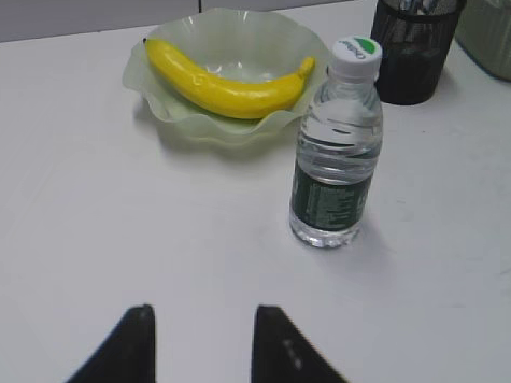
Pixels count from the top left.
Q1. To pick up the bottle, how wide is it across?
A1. ~5.7 centimeters

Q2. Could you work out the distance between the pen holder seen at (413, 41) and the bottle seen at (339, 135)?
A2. ~22.2 centimeters

